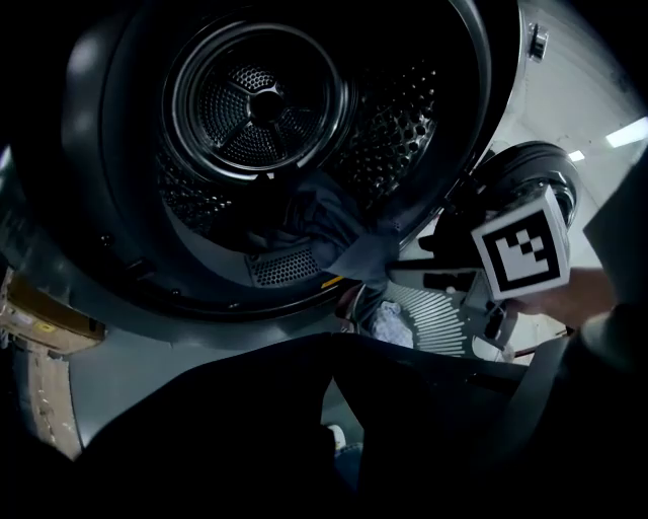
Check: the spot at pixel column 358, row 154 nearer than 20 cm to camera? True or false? false
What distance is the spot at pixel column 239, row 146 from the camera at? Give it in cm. 36.9
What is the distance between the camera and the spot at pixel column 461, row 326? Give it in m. 0.328
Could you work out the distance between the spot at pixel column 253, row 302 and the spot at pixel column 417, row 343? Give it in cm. 57.9
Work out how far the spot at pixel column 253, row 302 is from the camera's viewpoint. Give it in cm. 19.0
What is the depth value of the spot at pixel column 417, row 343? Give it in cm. 48.0
